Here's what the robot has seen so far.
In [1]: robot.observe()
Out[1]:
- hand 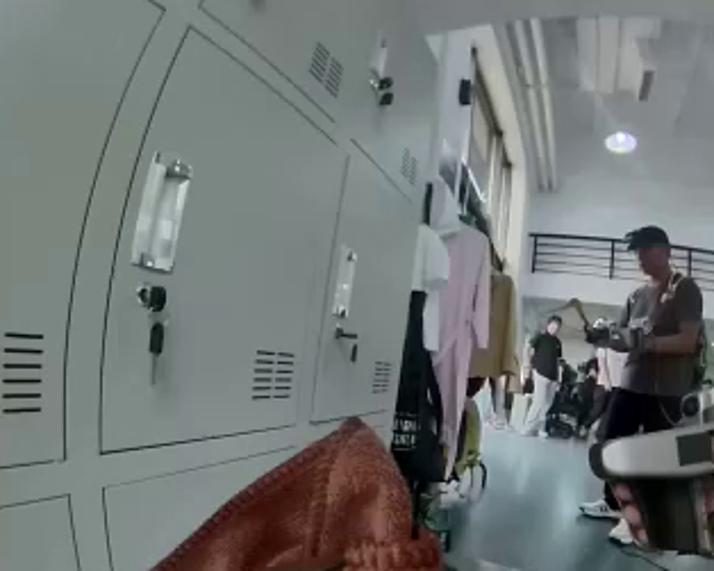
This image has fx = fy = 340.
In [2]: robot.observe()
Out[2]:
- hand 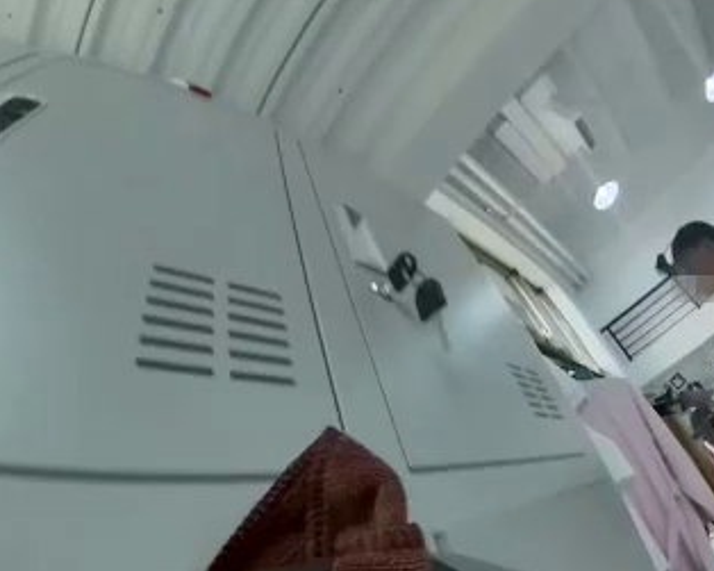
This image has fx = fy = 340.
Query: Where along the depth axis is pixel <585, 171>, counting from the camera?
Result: 438.0cm
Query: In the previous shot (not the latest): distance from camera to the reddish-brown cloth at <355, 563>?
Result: 6.1cm
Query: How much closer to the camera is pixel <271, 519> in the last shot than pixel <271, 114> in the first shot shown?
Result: 34.2cm
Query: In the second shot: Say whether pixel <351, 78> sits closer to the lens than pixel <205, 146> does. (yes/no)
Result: no
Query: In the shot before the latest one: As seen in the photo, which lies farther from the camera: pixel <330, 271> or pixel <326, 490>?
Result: pixel <330, 271>
